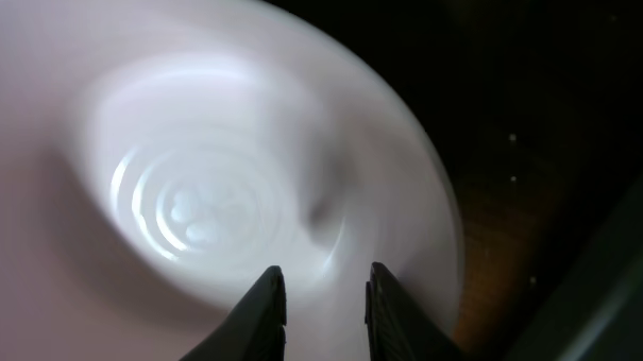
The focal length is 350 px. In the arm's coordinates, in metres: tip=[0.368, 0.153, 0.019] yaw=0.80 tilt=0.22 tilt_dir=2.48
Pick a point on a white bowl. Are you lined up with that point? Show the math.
White bowl: at (197, 192)
Where the gripper would land: (321, 245)
Error right in the picture ~ -0.044 m
Error up in the picture ~ 0.020 m
Picture right, in the arm's axes = (cos(yaw), sin(yaw)) = (cos(0.80), sin(0.80)) = (0.697, 0.717)
Picture up, in the arm's axes = (-sin(yaw), cos(yaw)) = (-0.717, 0.697)
Move = error right * picture right + error up * picture up = -0.044 * (0.697, 0.717) + 0.020 * (-0.717, 0.697) = (-0.045, -0.018) m
Target = tip + move = (0.368, 0.153) + (-0.045, -0.018) = (0.323, 0.135) m
Distance to move = sqrt((-0.045)**2 + (-0.018)**2) = 0.048 m
Lined up (within 0.02 m)? 0.048 >= 0.02, so no
